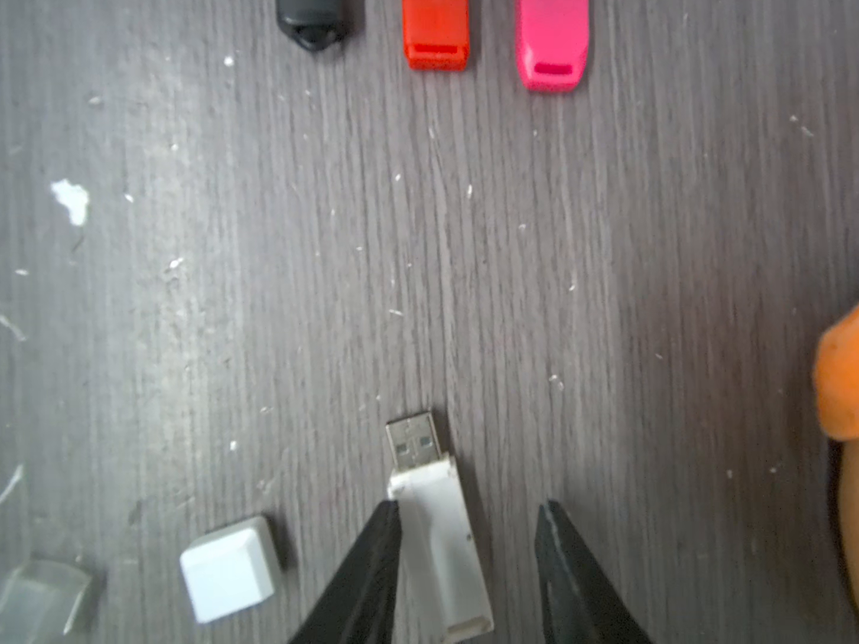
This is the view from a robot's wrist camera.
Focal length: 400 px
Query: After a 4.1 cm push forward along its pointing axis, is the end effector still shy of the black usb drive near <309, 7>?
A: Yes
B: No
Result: A
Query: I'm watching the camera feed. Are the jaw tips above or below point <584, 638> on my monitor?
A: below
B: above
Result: B
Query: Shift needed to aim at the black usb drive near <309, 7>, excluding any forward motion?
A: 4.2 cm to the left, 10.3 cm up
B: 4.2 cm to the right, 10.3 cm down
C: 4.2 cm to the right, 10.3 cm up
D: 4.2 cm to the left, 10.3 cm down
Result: A
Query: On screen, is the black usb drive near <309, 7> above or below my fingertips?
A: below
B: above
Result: B
